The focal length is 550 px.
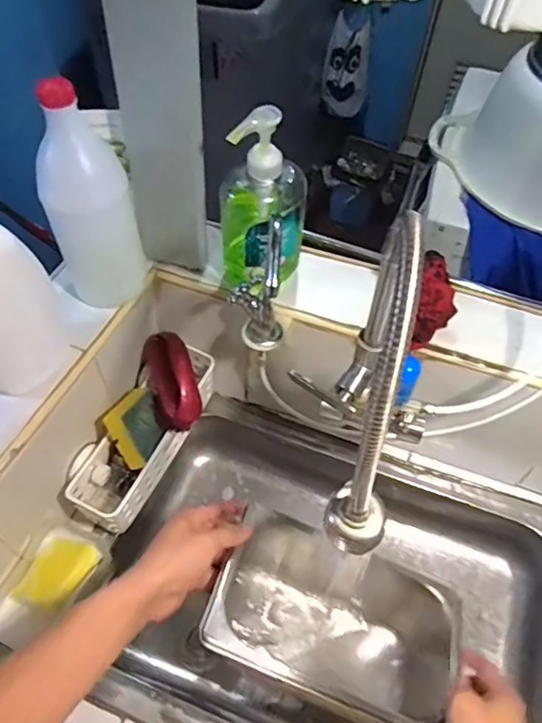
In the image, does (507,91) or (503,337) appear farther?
(507,91)

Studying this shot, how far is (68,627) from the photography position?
44.0 cm

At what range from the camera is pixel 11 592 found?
0.63 m

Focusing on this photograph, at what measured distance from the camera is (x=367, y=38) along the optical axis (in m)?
2.01

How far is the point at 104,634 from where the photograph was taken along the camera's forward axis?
455mm

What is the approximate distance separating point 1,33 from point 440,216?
1394mm

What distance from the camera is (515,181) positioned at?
3.489 feet

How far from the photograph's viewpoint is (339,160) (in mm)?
2257

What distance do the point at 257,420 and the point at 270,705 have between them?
377 mm

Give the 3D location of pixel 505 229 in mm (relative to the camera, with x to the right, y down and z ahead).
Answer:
(436, -246, 1024)

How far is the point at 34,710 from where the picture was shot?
40.4cm

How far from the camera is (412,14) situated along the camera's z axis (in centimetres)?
198.7

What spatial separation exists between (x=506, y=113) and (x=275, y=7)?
0.74 meters

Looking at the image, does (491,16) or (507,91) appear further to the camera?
(507,91)

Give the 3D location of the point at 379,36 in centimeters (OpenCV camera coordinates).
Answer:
(39.7, -119.0, 201.6)

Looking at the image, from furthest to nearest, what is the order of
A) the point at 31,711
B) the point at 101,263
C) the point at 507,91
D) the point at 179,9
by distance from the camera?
1. the point at 507,91
2. the point at 101,263
3. the point at 179,9
4. the point at 31,711

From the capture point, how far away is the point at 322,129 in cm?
217.6

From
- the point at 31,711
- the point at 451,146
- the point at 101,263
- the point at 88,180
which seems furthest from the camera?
the point at 451,146

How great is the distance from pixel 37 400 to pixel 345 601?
422 millimetres

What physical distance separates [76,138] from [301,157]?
1809 millimetres

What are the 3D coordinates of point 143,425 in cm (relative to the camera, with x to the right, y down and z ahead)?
(-15.6, 7.8, 67.1)

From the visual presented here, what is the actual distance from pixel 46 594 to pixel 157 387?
26.4cm

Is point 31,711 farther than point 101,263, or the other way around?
point 101,263
